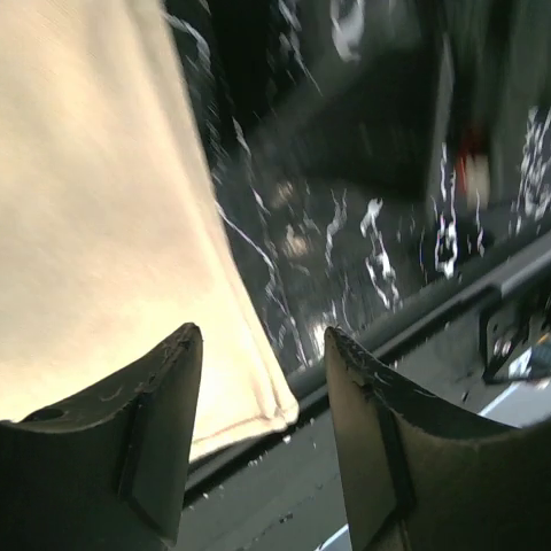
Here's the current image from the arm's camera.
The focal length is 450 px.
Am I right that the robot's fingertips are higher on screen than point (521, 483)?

Yes.

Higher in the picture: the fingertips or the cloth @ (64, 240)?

In the picture, the cloth @ (64, 240) appears higher than the fingertips.

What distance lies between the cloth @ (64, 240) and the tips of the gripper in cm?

10.1 centimetres away.

